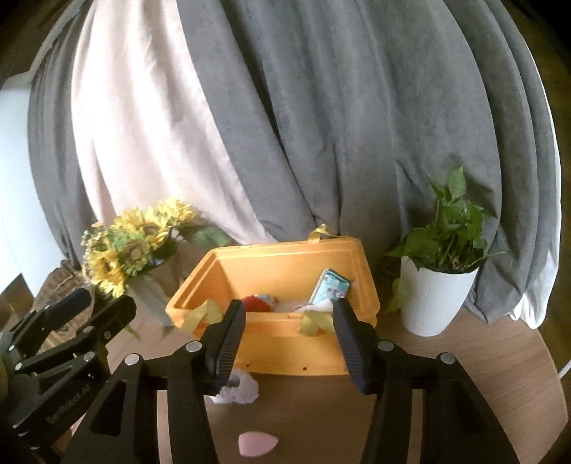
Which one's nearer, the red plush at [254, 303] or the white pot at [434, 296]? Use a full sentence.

Between the white pot at [434, 296] and the red plush at [254, 303], the nearer to the camera turns out to be the white pot.

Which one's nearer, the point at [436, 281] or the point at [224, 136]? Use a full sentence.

Between the point at [224, 136] and the point at [436, 281], the nearer to the camera turns out to be the point at [436, 281].

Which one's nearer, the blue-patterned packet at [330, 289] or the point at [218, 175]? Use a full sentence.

Between the point at [218, 175] and the blue-patterned packet at [330, 289], the nearer to the camera turns out to be the blue-patterned packet at [330, 289].

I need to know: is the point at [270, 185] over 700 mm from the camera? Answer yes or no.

No

